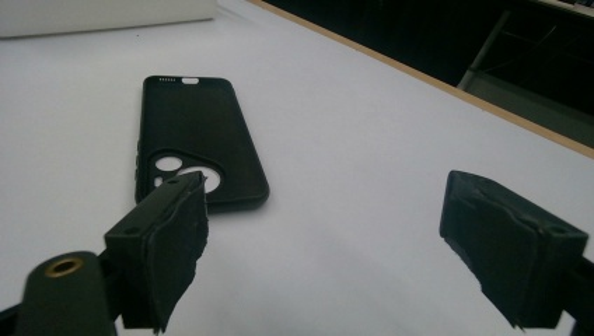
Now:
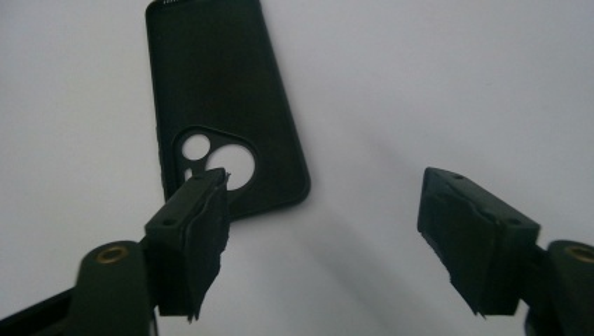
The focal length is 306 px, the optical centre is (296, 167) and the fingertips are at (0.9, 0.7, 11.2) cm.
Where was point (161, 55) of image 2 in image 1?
[151, 106]
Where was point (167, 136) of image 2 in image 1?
[144, 151]
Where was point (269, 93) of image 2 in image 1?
[237, 136]
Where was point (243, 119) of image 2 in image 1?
[213, 149]
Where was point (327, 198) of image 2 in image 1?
[285, 203]
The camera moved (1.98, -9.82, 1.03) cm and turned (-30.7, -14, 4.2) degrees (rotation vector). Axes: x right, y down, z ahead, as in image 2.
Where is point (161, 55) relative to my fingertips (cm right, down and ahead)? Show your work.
In image 1: (151, 106)
Lens distortion: small
Corrected for the turn = (151, 106) rotated by (30.7, 14, -4.2) degrees = (197, -78)
Parallax in y = -78 − 55 = -133 px
Pixels from centre = -78 − 167 = -245 px
Depth = (focal length × move down − pixels from centre × move ahead) / parallax = (306 × (-9.82) − (-245) × 1.03) / (-133) = (-3004.92 − (-252.35)) / (-133) = -2752.57 / (-133) = 20.7 cm
Right of the camera = (x − centre x) × depth / focal length = (161 − 296) × 20.7 / 306 = -9.1 cm
Down from the camera = (y − centre y) × depth / focal length = (55 − 167) × 20.7 / 306 = -7.6 cm
From the fingertips = (right, down, depth) − fingertips = (-9.1, -7.6, 20.7) − (0.9, 0.7, 11.2) = (-10.0, -8.3, 9.5) cm
If I closed now, would that point be between the fingertips? no
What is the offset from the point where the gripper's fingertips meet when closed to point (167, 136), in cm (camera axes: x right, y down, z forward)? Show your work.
In image 1: (144, 151)
Lens distortion: small
Corrected for the turn = (144, 151) rotated by (30.7, 14, -4.2) degrees = (205, -16)
Parallax in y = -16 − 136 = -152 px
Pixels from centre = -16 − 167 = -183 px
Depth = (focal length × move down − pixels from centre × move ahead) / parallax = (306 × (-9.82) − (-183) × 1.03) / (-152) = (-3004.92 − (-188.49)) / (-152) = -2816.43 / (-152) = 18.5 cm
Right of the camera = (x − centre x) × depth / focal length = (167 − 296) × 18.5 / 306 = -7.8 cm
Down from the camera = (y − centre y) × depth / focal length = (136 − 167) × 18.5 / 306 = -1.9 cm
From the fingertips = (right, down, depth) − fingertips = (-7.8, -1.9, 18.5) − (0.9, 0.7, 11.2) = (-8.7, -2.6, 7.3) cm
If I closed now, would that point be between the fingertips? no
